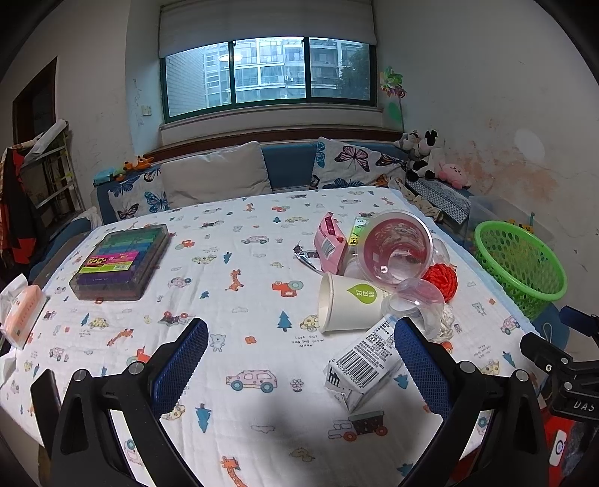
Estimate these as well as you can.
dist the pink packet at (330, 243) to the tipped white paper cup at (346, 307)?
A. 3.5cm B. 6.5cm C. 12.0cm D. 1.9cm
C
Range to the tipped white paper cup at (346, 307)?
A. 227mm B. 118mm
A
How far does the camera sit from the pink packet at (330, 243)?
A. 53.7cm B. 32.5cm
B
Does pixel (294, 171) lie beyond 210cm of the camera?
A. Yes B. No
B
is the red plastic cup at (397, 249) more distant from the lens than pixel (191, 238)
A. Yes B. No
B
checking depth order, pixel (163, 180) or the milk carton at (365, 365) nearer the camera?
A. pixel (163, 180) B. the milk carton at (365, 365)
B
